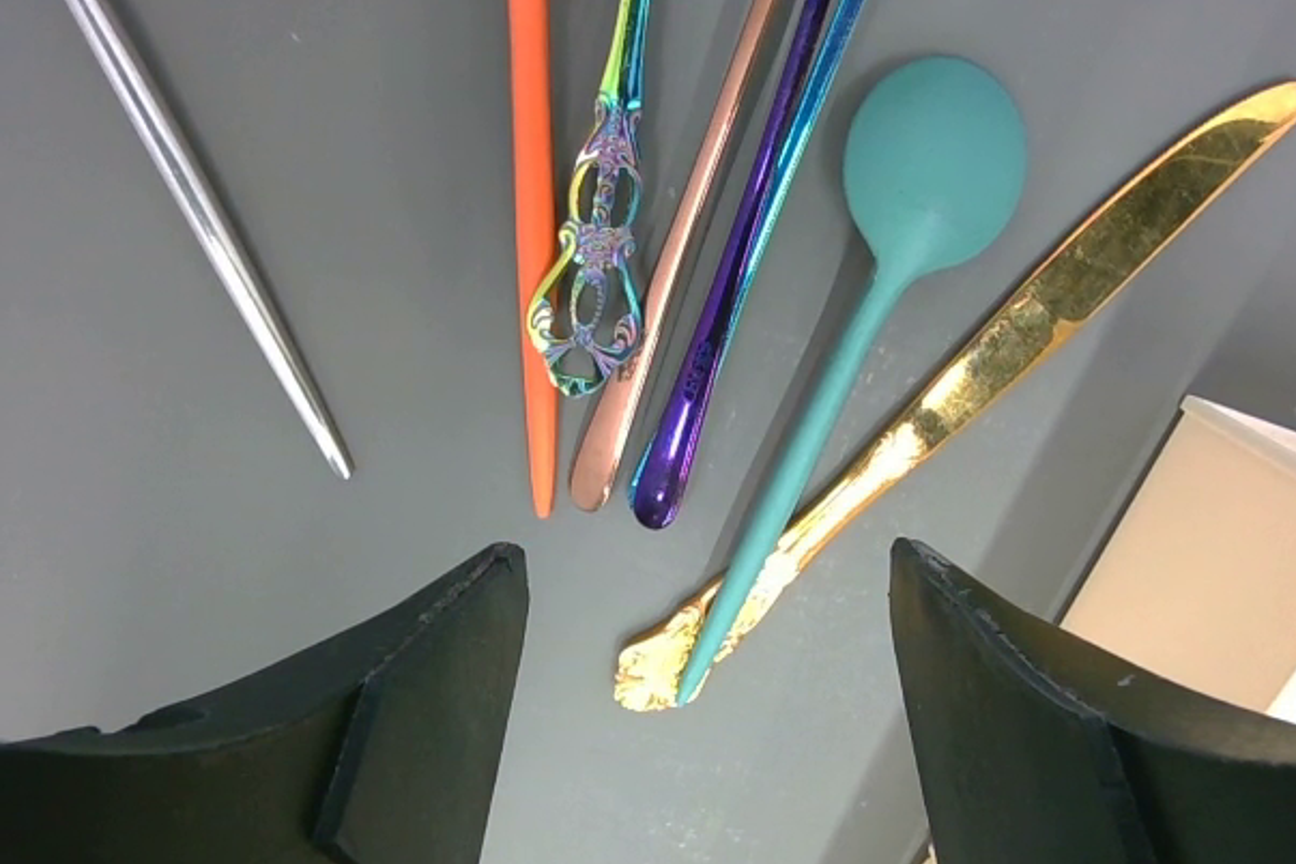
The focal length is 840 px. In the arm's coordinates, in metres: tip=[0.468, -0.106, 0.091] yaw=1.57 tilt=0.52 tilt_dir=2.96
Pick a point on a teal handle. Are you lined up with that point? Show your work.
Teal handle: pixel (789, 478)
Going straight down, the gripper lands at: (681, 442)
Gap right in the picture ≈ 0.027 m
Gap up in the picture ≈ -0.010 m
Picture right, in the arm's axes = (cos(yaw), sin(yaw)) = (cos(1.57), sin(1.57)) = (0.001, 1.000)
Picture up, in the arm's axes = (-sin(yaw), cos(yaw)) = (-1.000, 0.001)
Move = gap right × picture right + gap up × picture up = 0.027 × (0.001, 1.000) + (-0.010) × (-1.000, 0.001) = (0.010, 0.027) m
Target = tip + move = (0.468, -0.106) + (0.010, 0.027) = (0.478, -0.079) m
Length of the move = √(0.010² + 0.027²) = 0.029 m
Lined up (within 0.02 m)? 0.029 ≥ 0.02, so no
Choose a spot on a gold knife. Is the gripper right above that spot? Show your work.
Gold knife: pixel (1163, 198)
Going straight down, the gripper lands at: (681, 442)
Gap right in the picture ≈ 0.114 m
Gap up in the picture ≈ 0.056 m
Picture right, in the arm's axes = (cos(yaw), sin(yaw)) = (cos(1.57), sin(1.57)) = (0.001, 1.000)
Picture up, in the arm's axes = (-sin(yaw), cos(yaw)) = (-1.000, 0.001)
Move = gap right × picture right + gap up × picture up = 0.114 × (0.001, 1.000) + 0.056 × (-1.000, 0.001) = (-0.056, 0.114) m
Target = tip + move = (0.468, -0.106) + (-0.056, 0.114) = (0.412, 0.008) m
Length of the move = √((-0.056)² + 0.114²) = 0.127 m
Lined up (within 0.02 m)? 0.127 ≥ 0.02, so no
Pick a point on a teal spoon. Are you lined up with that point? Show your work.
Teal spoon: pixel (938, 140)
Going straight down, the gripper lands at: (681, 442)
Gap right in the picture ≈ 0.056 m
Gap up in the picture ≈ 0.069 m
Picture right, in the arm's axes = (cos(yaw), sin(yaw)) = (cos(1.57), sin(1.57)) = (0.001, 1.000)
Picture up, in the arm's axes = (-sin(yaw), cos(yaw)) = (-1.000, 0.001)
Move = gap right × picture right + gap up × picture up = 0.056 × (0.001, 1.000) + 0.069 × (-1.000, 0.001) = (-0.069, 0.056) m
Target = tip + move = (0.468, -0.106) + (-0.069, 0.056) = (0.399, -0.050) m
Length of the move = √((-0.069)² + 0.056²) = 0.089 m
Lined up (within 0.02 m)? 0.089 ≥ 0.02, so no
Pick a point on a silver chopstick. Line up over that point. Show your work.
Silver chopstick: pixel (112, 48)
Going straight down, the gripper lands at: (681, 442)
Gap right in the picture ≈ -0.112 m
Gap up in the picture ≈ 0.088 m
Picture right, in the arm's axes = (cos(yaw), sin(yaw)) = (cos(1.57), sin(1.57)) = (0.001, 1.000)
Picture up, in the arm's axes = (-sin(yaw), cos(yaw)) = (-1.000, 0.001)
Move = gap right × picture right + gap up × picture up = -0.112 × (0.001, 1.000) + 0.088 × (-1.000, 0.001) = (-0.088, -0.112) m
Target = tip + move = (0.468, -0.106) + (-0.088, -0.112) = (0.380, -0.218) m
Length of the move = √((-0.088)² + (-0.112)²) = 0.142 m
Lined up before moving (within 0.02 m)? 0.142 ≥ 0.02, so no
